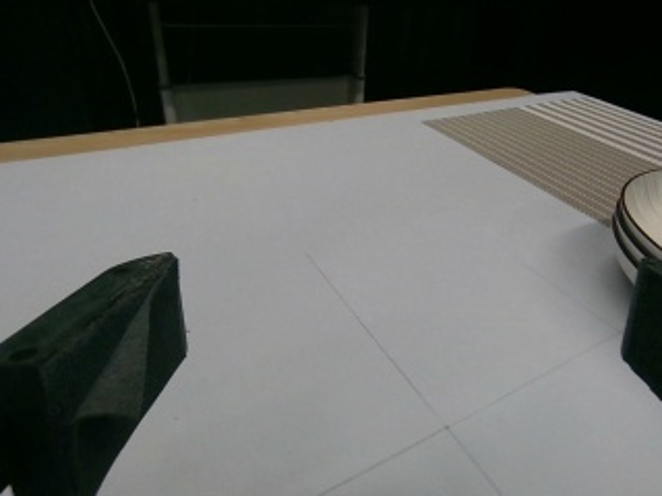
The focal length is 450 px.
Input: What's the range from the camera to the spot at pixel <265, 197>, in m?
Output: 0.337m.
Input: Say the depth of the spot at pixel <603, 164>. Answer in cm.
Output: 41.1cm.
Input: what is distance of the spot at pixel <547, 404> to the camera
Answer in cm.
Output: 19.3cm.
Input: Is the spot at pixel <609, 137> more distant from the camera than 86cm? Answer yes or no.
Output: No.
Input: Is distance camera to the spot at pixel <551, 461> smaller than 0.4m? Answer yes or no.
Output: Yes.
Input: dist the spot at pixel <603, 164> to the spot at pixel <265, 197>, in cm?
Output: 31.8cm.
